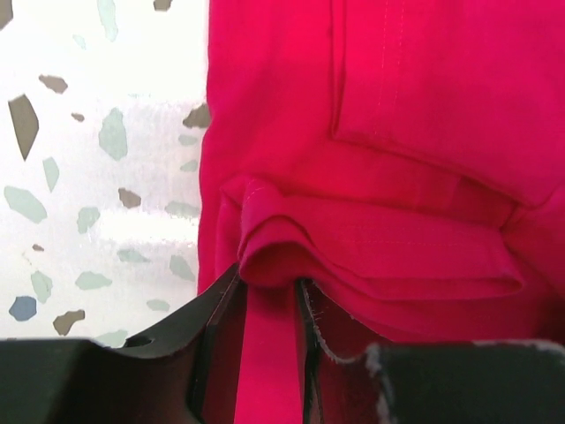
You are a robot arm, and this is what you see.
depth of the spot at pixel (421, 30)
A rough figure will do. Roughly 14 cm
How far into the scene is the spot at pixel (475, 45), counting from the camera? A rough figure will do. Roughly 14 cm
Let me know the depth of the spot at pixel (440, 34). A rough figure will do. Roughly 14 cm
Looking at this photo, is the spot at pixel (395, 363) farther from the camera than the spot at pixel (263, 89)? No
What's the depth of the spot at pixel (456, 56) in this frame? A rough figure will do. Roughly 14 cm
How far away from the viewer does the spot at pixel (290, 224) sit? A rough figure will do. Roughly 14 cm
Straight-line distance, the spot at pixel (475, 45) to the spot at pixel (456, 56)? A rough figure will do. Roughly 1 cm
